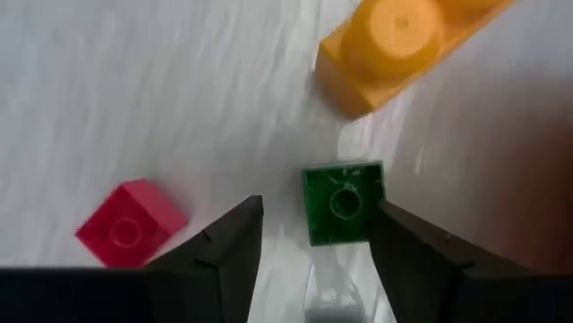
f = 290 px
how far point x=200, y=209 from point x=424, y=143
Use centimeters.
11.4
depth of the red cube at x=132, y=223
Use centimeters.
12.3
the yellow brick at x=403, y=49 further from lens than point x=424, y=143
No.
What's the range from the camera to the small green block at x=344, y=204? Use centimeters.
12.1
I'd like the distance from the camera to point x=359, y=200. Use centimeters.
12.0
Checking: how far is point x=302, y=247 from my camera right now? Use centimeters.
14.3
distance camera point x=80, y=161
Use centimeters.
14.7
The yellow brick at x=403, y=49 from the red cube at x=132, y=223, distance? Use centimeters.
12.2
